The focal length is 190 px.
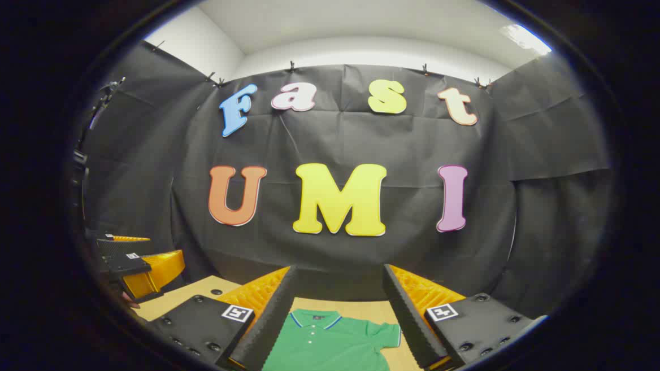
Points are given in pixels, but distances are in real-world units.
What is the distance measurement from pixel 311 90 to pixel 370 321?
1214mm

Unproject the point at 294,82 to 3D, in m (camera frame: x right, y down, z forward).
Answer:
(-0.212, -0.685, 0.893)

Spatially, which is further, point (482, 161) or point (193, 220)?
point (193, 220)

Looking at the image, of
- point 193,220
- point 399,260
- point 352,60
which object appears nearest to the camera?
point 399,260

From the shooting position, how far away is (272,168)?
765 mm

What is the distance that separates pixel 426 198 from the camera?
2.121 feet

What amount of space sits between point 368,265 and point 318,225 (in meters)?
0.26

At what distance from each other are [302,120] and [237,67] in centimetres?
107.1

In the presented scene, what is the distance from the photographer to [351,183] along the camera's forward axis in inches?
27.77

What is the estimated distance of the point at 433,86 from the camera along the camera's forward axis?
80.2 cm

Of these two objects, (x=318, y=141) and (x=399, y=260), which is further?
(x=318, y=141)

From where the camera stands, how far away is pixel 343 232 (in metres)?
0.66

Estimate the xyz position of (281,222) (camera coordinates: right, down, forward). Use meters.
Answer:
(-0.197, 0.166, 0.696)

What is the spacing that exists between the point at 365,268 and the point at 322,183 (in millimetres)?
420

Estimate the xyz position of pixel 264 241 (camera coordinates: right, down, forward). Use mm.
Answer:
(-273, 262, 680)

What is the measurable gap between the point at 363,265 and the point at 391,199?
0.31m

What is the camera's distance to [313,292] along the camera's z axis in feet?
2.08

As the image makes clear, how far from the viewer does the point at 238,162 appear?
774 mm

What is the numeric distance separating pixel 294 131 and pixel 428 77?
0.92m

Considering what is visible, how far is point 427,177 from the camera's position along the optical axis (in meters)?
0.67

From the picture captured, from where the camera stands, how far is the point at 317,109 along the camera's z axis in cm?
82.2

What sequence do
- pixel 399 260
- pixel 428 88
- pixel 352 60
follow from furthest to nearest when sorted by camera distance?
pixel 352 60 > pixel 428 88 > pixel 399 260
